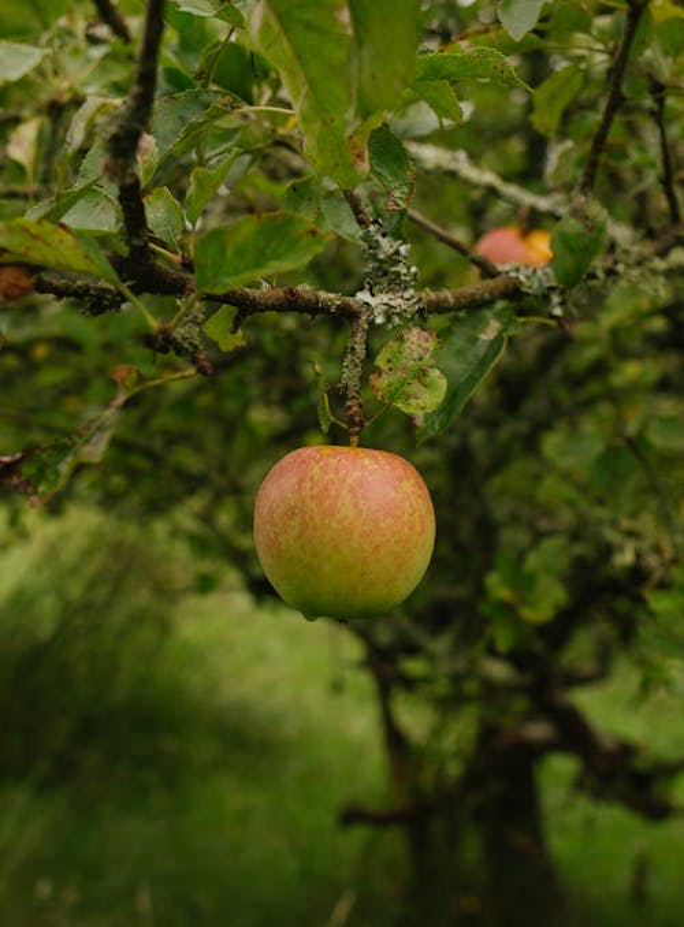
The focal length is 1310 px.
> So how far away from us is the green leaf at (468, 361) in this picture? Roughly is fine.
about 23 inches
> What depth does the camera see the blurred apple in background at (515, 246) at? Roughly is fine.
about 33 inches
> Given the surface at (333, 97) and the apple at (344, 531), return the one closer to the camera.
the surface at (333, 97)
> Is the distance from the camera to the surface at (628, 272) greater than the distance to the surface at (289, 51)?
yep
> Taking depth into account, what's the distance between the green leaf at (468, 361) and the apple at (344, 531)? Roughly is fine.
about 4 inches
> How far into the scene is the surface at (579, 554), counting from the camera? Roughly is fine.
about 39 inches
